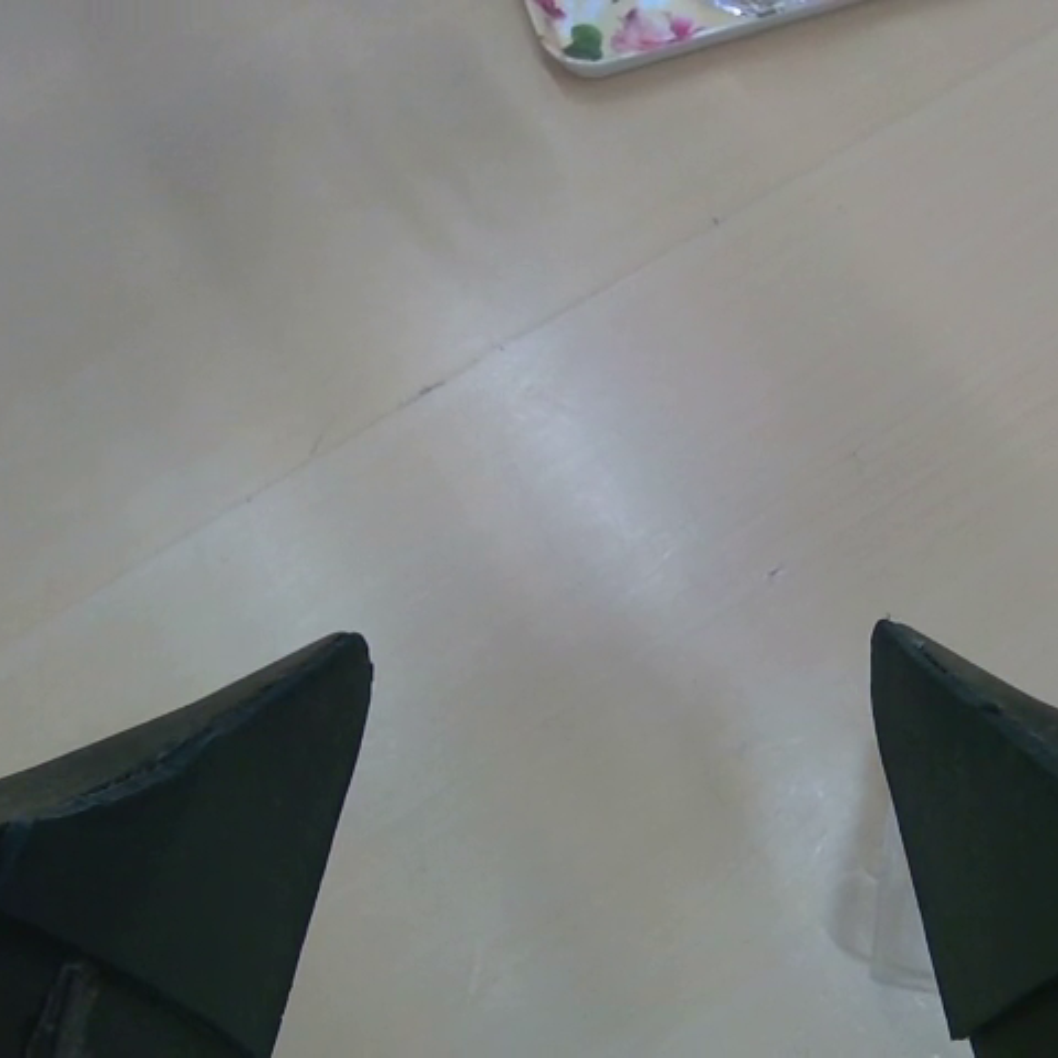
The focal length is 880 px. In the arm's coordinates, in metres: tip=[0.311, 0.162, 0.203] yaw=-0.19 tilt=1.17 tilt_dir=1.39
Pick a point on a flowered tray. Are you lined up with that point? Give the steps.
Flowered tray: pixel (596, 38)
Going straight down, the gripper lands at: (643, 729)
Error right in the picture ≈ -0.019 m
Error up in the picture ≈ 0.301 m
Picture right, in the arm's axes = (cos(yaw), sin(yaw)) = (cos(-0.19), sin(-0.19)) = (0.982, -0.189)
Picture up, in the arm's axes = (-sin(yaw), cos(yaw)) = (0.189, 0.982)
Move = error right × picture right + error up × picture up = -0.019 × (0.982, -0.189) + 0.301 × (0.189, 0.982) = (0.038, 0.299) m
New position = tip + move = (0.311, 0.162) + (0.038, 0.299) = (0.349, 0.461) m
Length of the move = √(0.038² + 0.299²) = 0.301 m
Lined up (within 0.02 m)? 0.301 ≥ 0.02, so no
